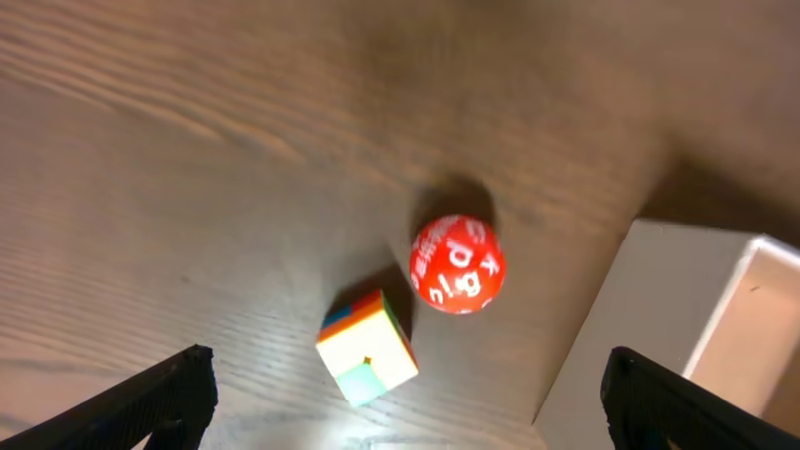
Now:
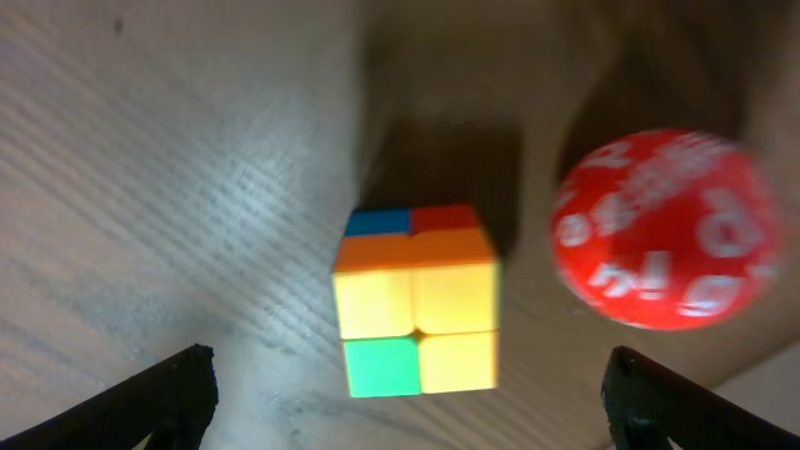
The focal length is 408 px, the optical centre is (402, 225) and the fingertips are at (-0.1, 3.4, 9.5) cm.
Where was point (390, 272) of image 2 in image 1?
[343, 332]
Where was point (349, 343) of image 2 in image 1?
[339, 378]
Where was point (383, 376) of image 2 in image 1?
[362, 389]
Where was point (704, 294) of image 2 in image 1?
[467, 284]
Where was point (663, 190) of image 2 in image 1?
[432, 248]
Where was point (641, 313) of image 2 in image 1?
[457, 304]
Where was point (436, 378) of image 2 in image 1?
[388, 379]
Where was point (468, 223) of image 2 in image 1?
[375, 298]
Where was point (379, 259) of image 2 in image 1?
[337, 329]
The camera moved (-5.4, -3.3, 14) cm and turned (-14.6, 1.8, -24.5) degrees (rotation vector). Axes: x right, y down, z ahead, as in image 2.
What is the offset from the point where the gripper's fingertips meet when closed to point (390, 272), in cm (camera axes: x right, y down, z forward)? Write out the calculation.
Match in image 1: (343, 332)
Lens distortion: small
With the camera's turn undone = (343, 332) rotated by (14.6, -1.8, 24.5) degrees = (315, 193)
Parallax in y = 193 - 272 = -79 px
Pixels from centre = 193 - 225 = -32 px
Depth = (focal length × move down - pixels from centre × move ahead) / parallax = (408 × (-3.3) - (-32) × 14) / (-79) = (-1346.4 - (-448)) / (-79) = -898.4 / (-79) = 11.4 cm
Right of the camera = (x - centre x) × depth / focal length = (390 - 402) × 11.4 / 408 = -0.3 cm
Down from the camera = (y - centre y) × depth / focal length = (272 - 225) × 11.4 / 408 = 1.3 cm
From the fingertips = (right, down, depth) - fingertips = (-0.3, 1.3, 11.4) - (-0.1, 3.4, 9.5) = (-0.2, -2.1, 1.9) cm
Between the fingers? no
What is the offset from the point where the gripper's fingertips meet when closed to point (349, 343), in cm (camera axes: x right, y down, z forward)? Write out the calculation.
Match in image 1: (339, 378)
Lens distortion: small
With the camera's turn undone = (339, 378) rotated by (14.6, -1.8, 24.5) degrees = (295, 231)
Parallax in y = 231 - 343 = -112 px
Pixels from centre = 231 - 225 = 6 px
Depth = (focal length × move down - pixels from centre × move ahead) / parallax = (408 × (-3.3) - 6 × 14) / (-112) = (-1346.4 - 84) / (-112) = -1430.4 / (-112) = 12.8 cm
Right of the camera = (x - centre x) × depth / focal length = (349 - 402) × 12.8 / 408 = -1.7 cm
Down from the camera = (y - centre y) × depth / focal length = (343 - 225) × 12.8 / 408 = 3.7 cm
From the fingertips = (right, down, depth) - fingertips = (-1.7, 3.7, 12.8) - (-0.1, 3.4, 9.5) = (-1.6, 0.3, 3.3) cm
Between the fingers? no
